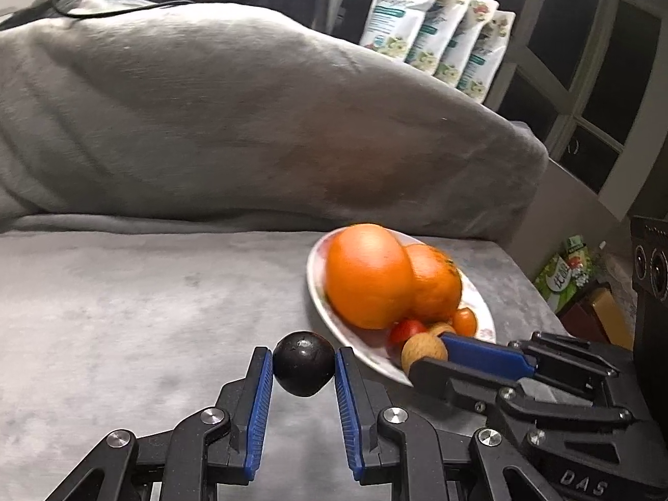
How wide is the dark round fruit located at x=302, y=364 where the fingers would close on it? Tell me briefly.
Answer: Around 27 millimetres, I'd say.
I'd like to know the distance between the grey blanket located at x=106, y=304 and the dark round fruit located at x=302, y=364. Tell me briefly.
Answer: roughly 165 millimetres
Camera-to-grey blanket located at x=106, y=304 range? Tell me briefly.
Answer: I'd say 197 millimetres.
